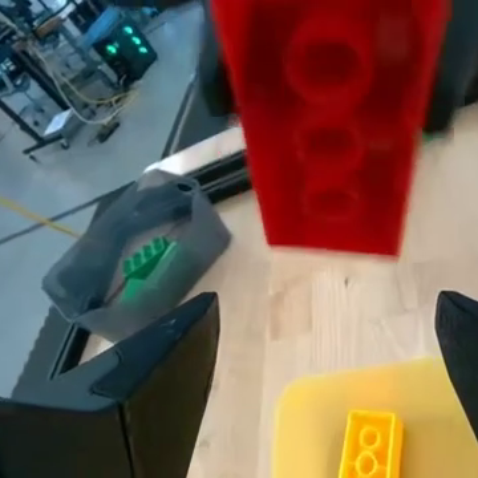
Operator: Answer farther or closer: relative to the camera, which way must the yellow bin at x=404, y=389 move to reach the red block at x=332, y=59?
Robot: closer
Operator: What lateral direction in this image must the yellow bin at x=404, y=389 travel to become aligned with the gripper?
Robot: left
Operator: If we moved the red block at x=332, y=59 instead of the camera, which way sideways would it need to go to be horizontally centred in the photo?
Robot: left
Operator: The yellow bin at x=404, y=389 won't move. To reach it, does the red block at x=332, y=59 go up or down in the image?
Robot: down
